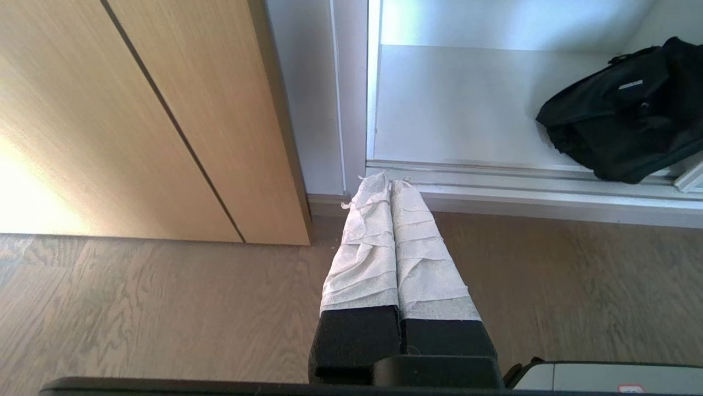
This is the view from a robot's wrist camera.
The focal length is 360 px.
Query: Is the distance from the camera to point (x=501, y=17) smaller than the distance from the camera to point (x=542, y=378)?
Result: no
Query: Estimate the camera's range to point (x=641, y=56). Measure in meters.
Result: Estimated at 0.82 meters.
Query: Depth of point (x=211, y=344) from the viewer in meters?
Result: It's roughly 0.75 meters from the lens.
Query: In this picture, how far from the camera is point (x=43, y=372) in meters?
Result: Roughly 0.73 meters from the viewpoint.
